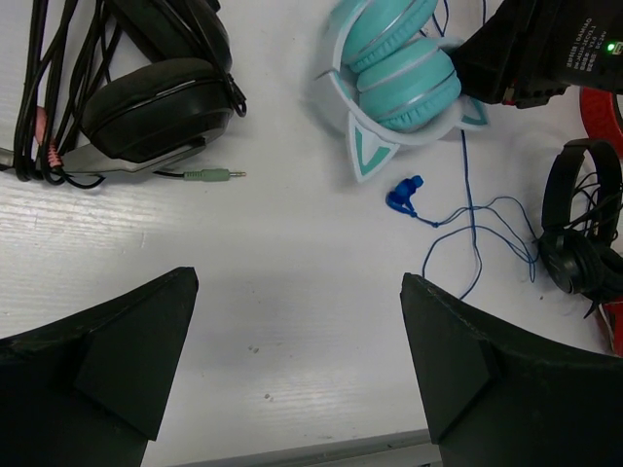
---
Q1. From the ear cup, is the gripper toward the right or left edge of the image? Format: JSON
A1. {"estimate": "left"}

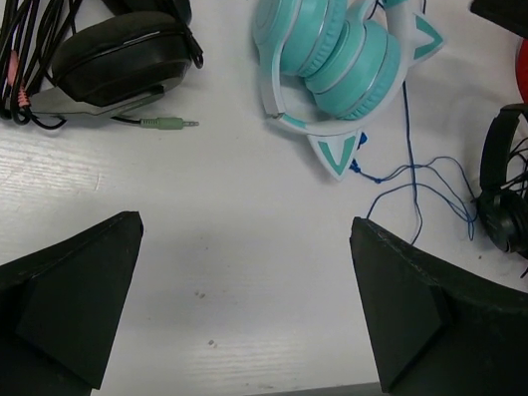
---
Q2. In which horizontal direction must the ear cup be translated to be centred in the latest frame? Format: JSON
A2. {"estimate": "right"}

